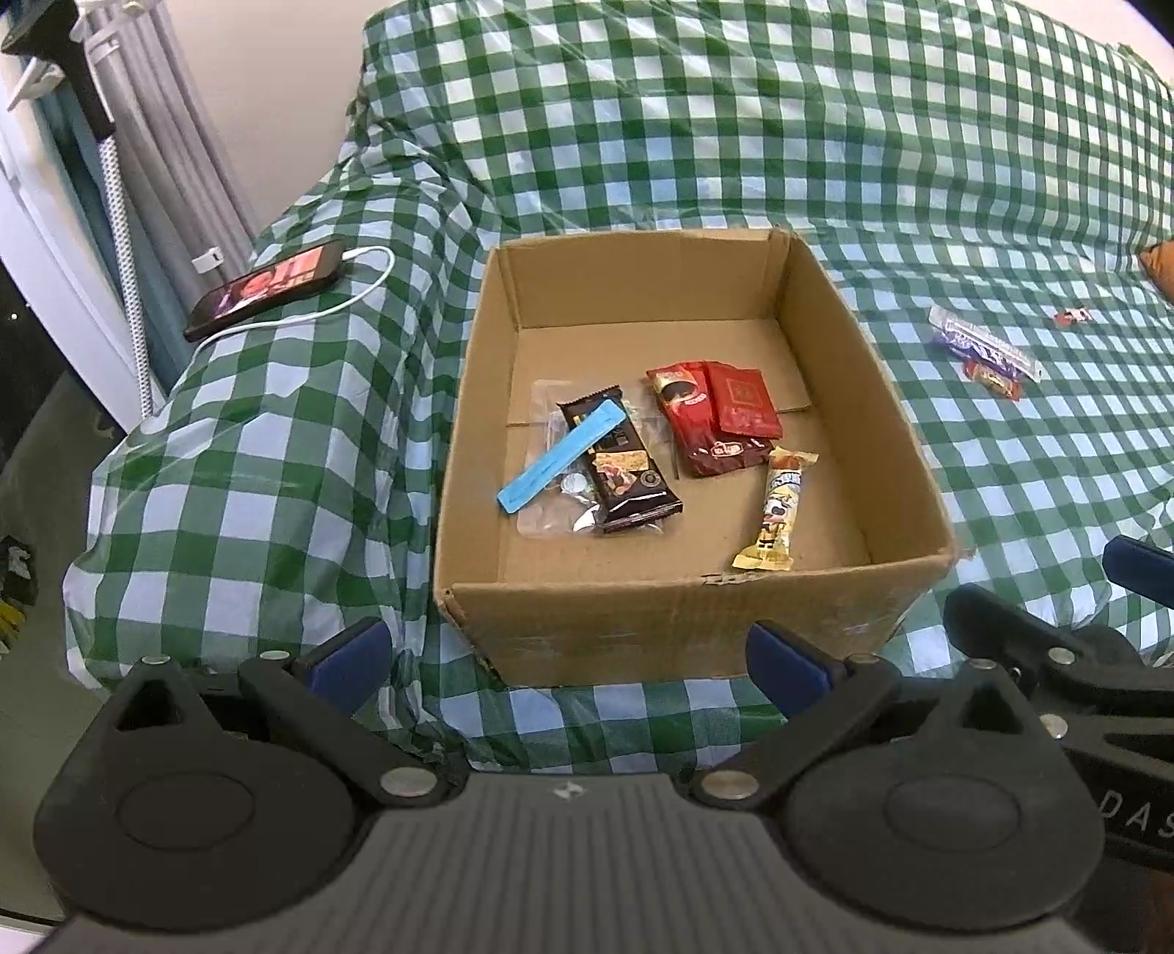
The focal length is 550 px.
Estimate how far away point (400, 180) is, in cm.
52.3
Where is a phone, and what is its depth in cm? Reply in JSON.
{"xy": [268, 288], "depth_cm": 38.7}
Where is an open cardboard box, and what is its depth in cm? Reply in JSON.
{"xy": [866, 353], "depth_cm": 32.9}
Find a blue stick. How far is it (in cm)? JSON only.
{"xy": [562, 456], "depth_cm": 38.9}
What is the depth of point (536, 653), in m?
0.302
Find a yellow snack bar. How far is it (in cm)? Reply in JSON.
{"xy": [778, 511], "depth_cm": 34.2}
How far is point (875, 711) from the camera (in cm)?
7.4
